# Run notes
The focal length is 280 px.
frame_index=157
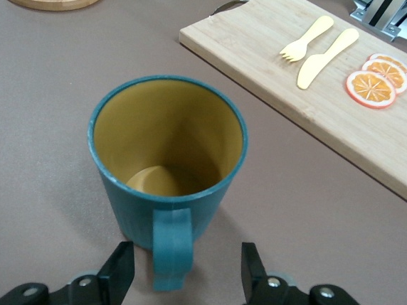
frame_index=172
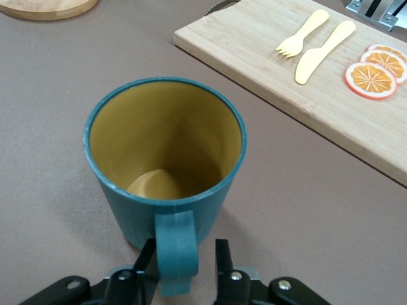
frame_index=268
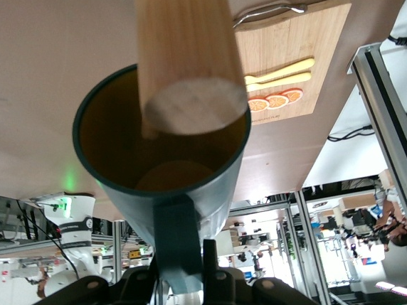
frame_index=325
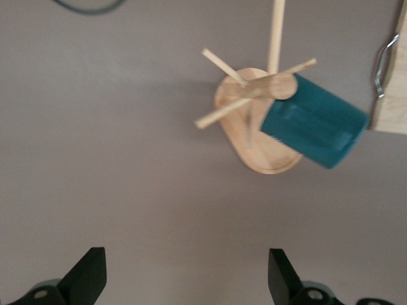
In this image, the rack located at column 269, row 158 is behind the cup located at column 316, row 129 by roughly 26.6 cm.
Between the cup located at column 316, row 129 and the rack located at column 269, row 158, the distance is 26.8 cm.
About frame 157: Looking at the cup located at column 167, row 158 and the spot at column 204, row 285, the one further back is the cup located at column 167, row 158.
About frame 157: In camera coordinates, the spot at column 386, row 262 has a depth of 21.9 cm.
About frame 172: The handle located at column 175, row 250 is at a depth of 11.4 cm.
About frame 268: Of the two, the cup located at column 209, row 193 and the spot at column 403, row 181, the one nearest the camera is the cup located at column 209, row 193.
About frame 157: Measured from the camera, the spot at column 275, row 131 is 28.9 cm away.
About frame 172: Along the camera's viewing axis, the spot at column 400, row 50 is 37.8 cm out.
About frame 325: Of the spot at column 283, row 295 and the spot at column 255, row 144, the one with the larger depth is the spot at column 255, row 144.
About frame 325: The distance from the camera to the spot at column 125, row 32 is 51.2 cm.
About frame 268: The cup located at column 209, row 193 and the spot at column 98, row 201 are 124.5 cm apart.
